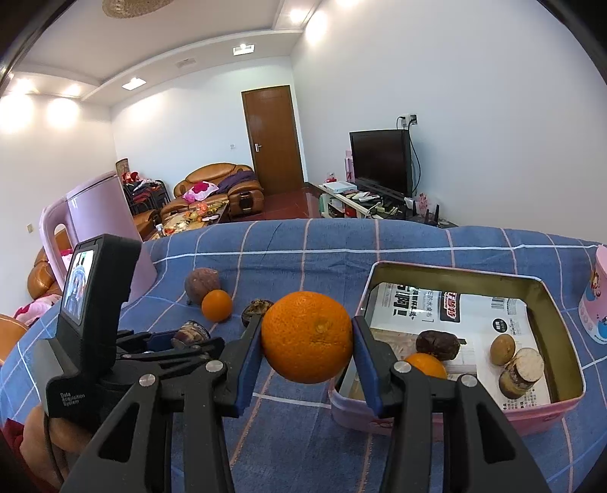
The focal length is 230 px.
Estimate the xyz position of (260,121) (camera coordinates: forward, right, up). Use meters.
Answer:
(3.654, -0.818, 2.550)

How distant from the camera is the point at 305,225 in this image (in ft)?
1.011

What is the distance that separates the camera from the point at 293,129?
3870mm

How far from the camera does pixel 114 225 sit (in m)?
0.275

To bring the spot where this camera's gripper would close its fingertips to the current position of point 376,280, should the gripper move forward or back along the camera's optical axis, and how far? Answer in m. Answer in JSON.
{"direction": "forward", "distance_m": 0.107}

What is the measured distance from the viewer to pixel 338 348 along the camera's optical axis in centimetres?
9.5

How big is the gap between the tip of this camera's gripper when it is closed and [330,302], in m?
0.029

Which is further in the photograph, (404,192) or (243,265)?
(404,192)

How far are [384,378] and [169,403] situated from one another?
74mm

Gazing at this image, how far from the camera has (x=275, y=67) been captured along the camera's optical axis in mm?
3227

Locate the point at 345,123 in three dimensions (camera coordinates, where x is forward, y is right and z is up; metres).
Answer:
(2.191, 0.430, 1.491)

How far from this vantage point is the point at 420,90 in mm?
1054

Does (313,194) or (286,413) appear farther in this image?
(313,194)

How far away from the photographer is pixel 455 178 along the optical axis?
3.543 ft

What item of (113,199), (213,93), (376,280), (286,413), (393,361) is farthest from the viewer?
(213,93)

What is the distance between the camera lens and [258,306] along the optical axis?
236 mm

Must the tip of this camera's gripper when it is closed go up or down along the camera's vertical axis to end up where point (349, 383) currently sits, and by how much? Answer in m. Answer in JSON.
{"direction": "down", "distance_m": 0.059}

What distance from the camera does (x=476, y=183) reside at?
941 millimetres

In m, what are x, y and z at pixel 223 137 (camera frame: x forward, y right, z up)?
(3.594, -1.476, 2.223)

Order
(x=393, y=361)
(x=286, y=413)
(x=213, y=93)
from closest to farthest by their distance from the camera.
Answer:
(x=393, y=361) → (x=286, y=413) → (x=213, y=93)

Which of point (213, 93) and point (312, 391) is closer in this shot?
point (312, 391)

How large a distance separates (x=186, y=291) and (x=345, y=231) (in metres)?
0.217

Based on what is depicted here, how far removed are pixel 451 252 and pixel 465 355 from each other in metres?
0.121

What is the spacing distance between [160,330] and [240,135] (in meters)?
4.278

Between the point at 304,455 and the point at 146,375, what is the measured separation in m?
0.121

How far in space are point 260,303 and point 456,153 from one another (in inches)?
53.01

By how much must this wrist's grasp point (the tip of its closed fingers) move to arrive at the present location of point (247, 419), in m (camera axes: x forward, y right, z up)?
(0.018, -0.047, -0.086)
